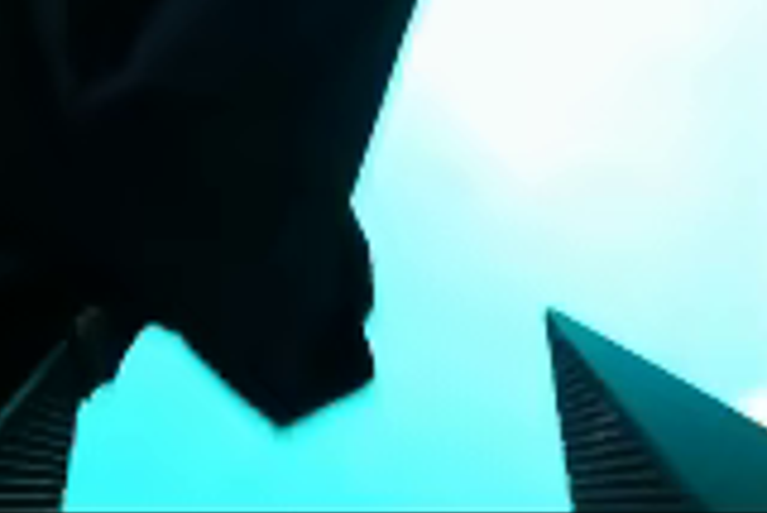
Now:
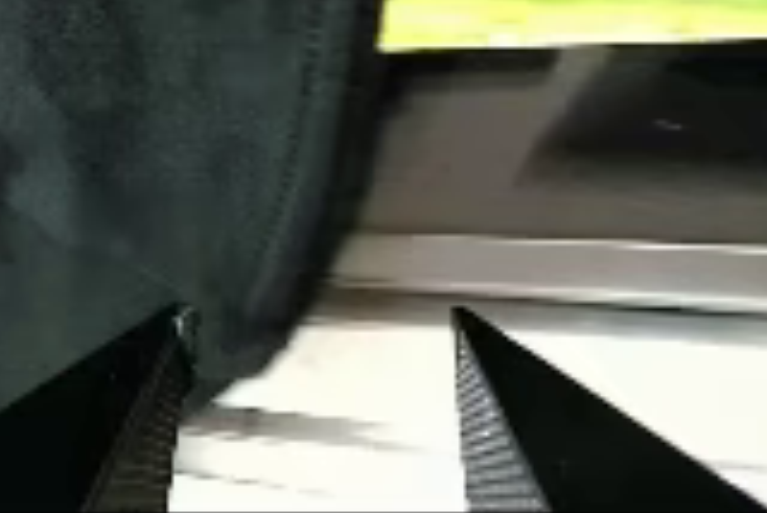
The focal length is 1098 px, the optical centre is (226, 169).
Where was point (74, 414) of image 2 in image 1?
on the gripper
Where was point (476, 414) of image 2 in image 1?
on the gripper
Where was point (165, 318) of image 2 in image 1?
on the gripper
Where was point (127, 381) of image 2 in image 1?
on the gripper
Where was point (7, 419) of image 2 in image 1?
on the gripper
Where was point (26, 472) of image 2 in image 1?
on the gripper
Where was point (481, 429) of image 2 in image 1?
on the gripper
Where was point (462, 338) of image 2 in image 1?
on the gripper
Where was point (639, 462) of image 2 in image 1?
on the gripper
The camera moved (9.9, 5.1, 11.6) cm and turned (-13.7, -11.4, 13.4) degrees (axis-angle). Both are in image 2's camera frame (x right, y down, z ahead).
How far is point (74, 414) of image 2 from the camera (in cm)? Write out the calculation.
Same point in image 1: it moves with the camera, so can't triangulate
Depth by eye ≈ 12.4 cm
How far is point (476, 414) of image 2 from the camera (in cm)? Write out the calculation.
Same point in image 1: it moves with the camera, so can't triangulate
Depth by eye ≈ 14.5 cm
